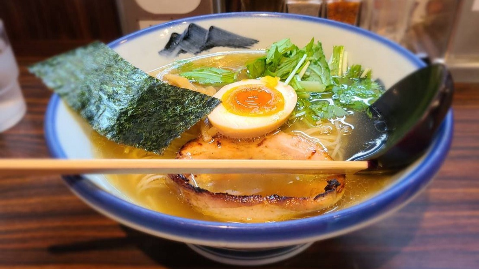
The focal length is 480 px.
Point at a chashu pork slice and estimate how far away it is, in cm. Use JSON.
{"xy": [261, 199], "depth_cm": 22.0}
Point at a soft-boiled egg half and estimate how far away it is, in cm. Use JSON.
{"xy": [253, 108], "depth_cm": 28.8}
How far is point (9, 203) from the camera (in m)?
0.29
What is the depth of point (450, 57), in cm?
42.7
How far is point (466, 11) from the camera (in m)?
0.40
